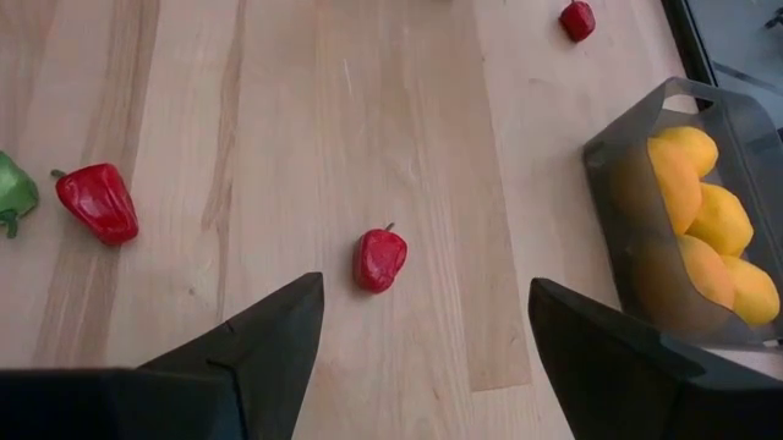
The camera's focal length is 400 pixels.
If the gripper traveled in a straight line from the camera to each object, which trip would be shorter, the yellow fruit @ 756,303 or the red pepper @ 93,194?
the red pepper
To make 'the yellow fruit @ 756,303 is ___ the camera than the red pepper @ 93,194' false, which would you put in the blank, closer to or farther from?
closer to
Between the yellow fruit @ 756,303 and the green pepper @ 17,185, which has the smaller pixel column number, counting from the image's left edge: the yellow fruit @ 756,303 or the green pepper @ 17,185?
the green pepper
